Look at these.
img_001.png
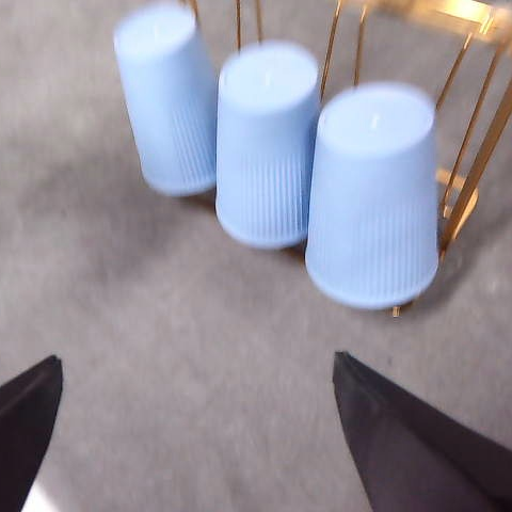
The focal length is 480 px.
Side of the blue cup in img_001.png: right.
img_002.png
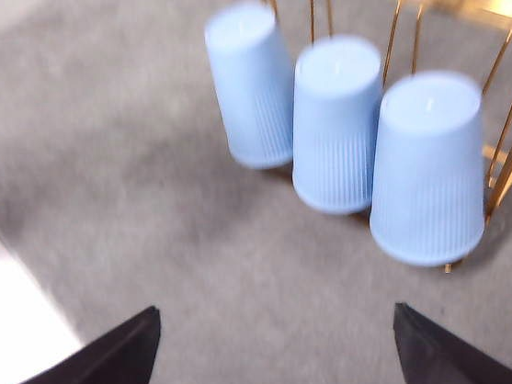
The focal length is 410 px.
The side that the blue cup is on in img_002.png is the right.
